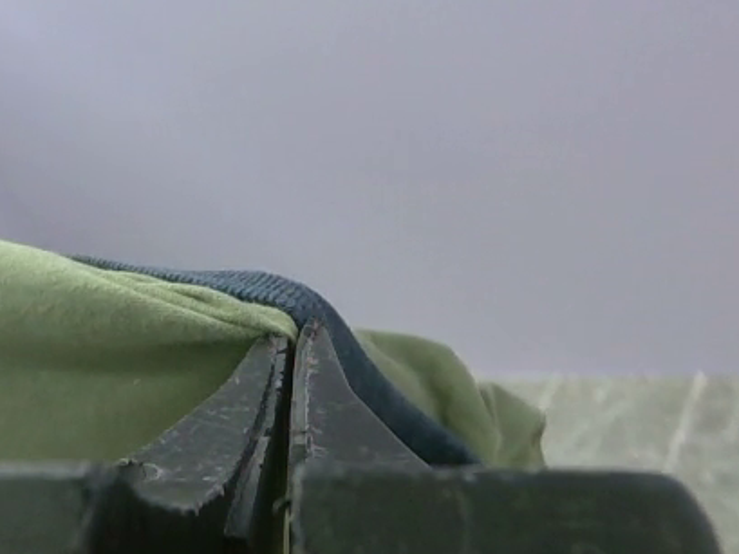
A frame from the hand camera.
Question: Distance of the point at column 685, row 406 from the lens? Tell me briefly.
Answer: About 75.7 centimetres.

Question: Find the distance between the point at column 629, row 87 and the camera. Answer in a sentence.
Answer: The depth is 62.0 centimetres.

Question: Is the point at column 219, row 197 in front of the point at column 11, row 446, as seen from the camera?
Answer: no

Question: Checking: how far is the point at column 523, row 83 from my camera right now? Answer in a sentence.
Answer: It's 64.6 centimetres away.

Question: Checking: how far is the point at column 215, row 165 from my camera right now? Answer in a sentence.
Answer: The depth is 82.7 centimetres.

